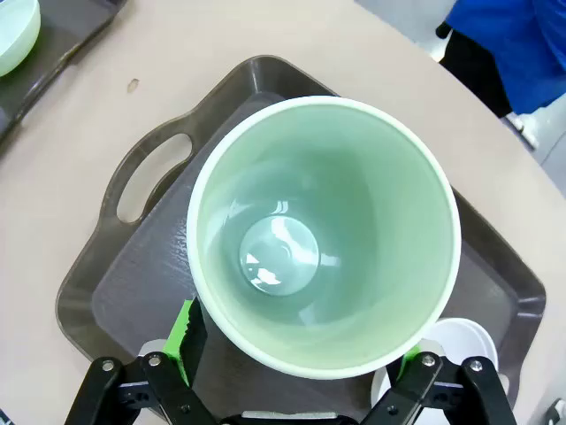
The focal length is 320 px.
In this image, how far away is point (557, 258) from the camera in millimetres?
298

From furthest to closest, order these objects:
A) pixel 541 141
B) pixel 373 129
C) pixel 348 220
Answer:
1. pixel 541 141
2. pixel 348 220
3. pixel 373 129

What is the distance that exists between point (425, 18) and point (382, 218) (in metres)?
1.769

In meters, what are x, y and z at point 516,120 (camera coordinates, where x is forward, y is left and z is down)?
(1.309, -1.176, -0.506)

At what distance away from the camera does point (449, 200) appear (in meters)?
0.103

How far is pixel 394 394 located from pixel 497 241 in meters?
0.242

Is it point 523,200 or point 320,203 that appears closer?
point 320,203

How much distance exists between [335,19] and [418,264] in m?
0.295

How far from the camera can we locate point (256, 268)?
0.219 meters

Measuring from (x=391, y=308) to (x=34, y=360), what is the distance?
30.4 cm

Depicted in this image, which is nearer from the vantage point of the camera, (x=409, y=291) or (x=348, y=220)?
(x=409, y=291)

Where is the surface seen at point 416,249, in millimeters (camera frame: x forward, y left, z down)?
(122, -52, 12)

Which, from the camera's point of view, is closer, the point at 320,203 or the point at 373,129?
the point at 373,129

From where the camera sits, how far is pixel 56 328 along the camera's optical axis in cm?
21.8

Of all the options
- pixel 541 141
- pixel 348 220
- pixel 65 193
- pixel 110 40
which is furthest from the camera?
pixel 541 141

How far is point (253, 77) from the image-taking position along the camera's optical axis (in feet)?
0.853

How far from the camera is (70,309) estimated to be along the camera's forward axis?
20.6 cm

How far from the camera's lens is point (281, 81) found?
0.865ft

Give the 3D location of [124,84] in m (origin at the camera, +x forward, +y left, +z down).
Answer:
(0.259, 0.155, -0.127)

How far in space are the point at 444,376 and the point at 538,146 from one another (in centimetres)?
181.1

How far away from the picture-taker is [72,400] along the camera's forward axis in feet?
0.684

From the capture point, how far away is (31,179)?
9.19 inches

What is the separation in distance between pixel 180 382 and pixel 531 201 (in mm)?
391
